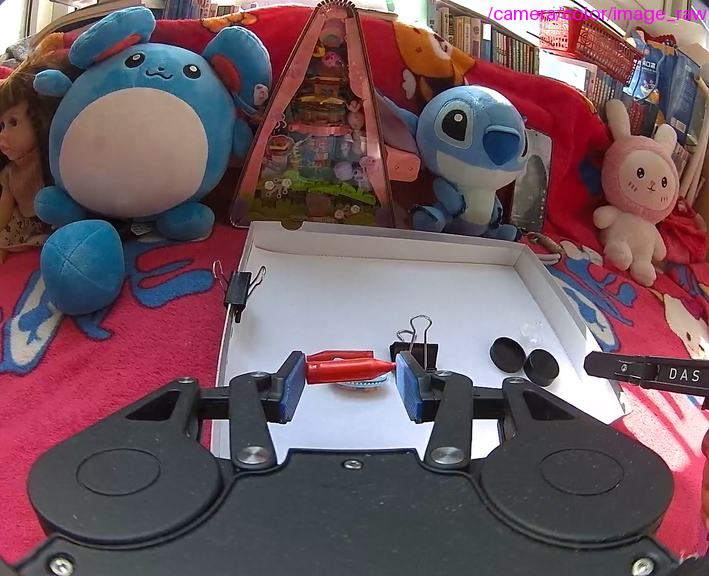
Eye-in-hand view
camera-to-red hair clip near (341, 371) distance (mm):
142
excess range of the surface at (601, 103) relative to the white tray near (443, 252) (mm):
77
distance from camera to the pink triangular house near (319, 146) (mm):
315
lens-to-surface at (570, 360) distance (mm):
258
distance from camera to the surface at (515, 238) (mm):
382
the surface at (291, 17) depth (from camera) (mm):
293
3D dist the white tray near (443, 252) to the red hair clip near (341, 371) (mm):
226
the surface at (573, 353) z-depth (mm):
257
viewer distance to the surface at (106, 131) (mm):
198
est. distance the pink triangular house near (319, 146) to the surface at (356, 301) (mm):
162
